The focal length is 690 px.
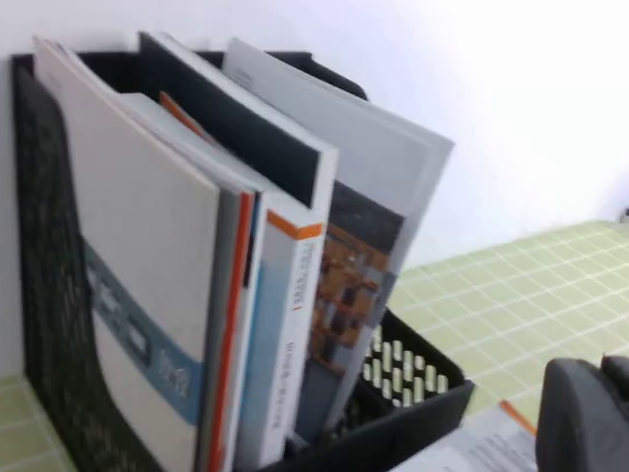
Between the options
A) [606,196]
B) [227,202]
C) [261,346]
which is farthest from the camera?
[606,196]

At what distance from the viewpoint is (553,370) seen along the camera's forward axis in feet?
0.359

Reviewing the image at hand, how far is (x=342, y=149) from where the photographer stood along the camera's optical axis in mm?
459

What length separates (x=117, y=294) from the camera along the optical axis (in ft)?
1.366

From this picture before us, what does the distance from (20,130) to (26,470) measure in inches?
10.02

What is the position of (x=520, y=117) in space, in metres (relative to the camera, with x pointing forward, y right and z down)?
(0.850, 0.256, -0.148)

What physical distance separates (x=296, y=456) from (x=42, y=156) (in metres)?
0.263

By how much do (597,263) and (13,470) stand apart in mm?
808

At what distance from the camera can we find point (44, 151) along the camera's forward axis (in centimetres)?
47.2

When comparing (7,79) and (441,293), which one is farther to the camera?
(441,293)

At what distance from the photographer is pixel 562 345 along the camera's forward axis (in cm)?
79.9

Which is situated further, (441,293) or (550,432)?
(441,293)

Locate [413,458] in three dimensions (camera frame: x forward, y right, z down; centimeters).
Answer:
(47.8, 6.9, 15.5)

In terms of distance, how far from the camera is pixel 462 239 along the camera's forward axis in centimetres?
91.4

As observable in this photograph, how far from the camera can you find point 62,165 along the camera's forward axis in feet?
1.469

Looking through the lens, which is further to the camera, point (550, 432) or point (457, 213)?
point (457, 213)

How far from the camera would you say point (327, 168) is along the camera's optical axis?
0.368 m

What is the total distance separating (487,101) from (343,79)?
27.9 centimetres

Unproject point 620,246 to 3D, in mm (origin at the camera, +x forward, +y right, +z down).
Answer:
(1067, 476, 16)

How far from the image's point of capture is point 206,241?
31.9 cm

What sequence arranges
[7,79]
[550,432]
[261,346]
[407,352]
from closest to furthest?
[550,432]
[261,346]
[7,79]
[407,352]

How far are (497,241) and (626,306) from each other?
7.34 inches

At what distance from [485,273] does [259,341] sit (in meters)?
0.590
